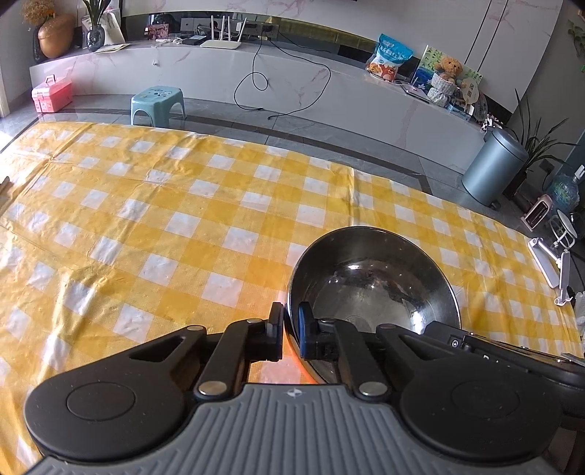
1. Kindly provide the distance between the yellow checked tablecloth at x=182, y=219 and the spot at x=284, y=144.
897 mm
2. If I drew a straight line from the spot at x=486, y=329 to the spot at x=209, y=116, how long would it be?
1243 mm
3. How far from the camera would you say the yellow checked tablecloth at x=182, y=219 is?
248 mm
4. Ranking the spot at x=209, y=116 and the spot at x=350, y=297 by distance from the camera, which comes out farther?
the spot at x=209, y=116
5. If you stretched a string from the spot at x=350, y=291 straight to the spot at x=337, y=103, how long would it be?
1184 mm
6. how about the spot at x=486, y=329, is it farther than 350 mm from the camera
no
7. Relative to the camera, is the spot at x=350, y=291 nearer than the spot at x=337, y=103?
yes
